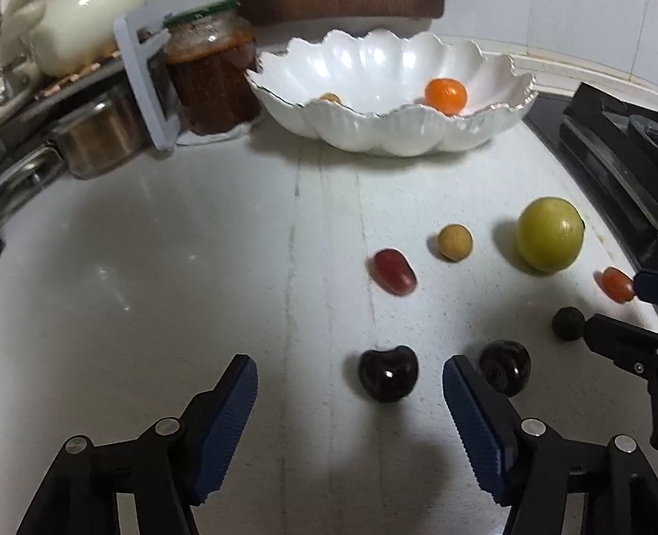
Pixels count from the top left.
Please report how much more distance separates the camera from the point at (367, 78) than from the point at (214, 203). No need to be exact. Around 12 centimeters, I think.
Work out how far the dark cherry at pixel (388, 373) is from the camera's viewpoint. No need to be exact. It's 14 centimeters away.
Of the point at (522, 77) and the point at (169, 100), which sits deeper in the scene? It would be the point at (169, 100).
If you measured straight from the dark cherry at pixel (388, 373) to the point at (214, 203) with a ruler, what would you get? No need to be exact. About 20 centimeters, straight-line.
If I'm looking through this camera, how far away is the point at (214, 507)? No need to be exact. Close to 13 centimeters.
Depth to the point at (421, 454), please. No need to be exact. Around 14 centimeters.
